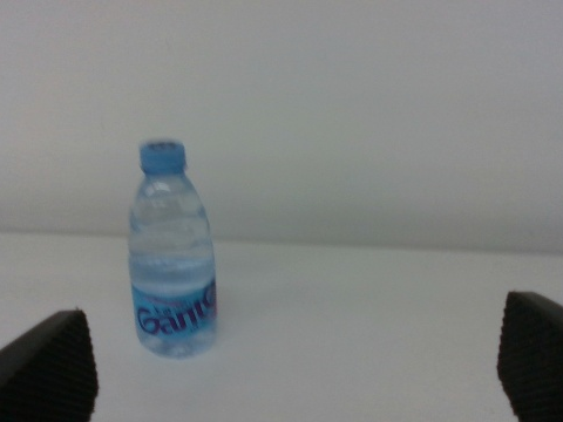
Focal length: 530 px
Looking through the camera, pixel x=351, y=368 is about 16.5 inches away.
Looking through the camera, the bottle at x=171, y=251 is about 15.3 inches away.
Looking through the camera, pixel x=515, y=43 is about 22.8 inches away.
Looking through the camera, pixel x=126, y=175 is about 25.2 inches away.
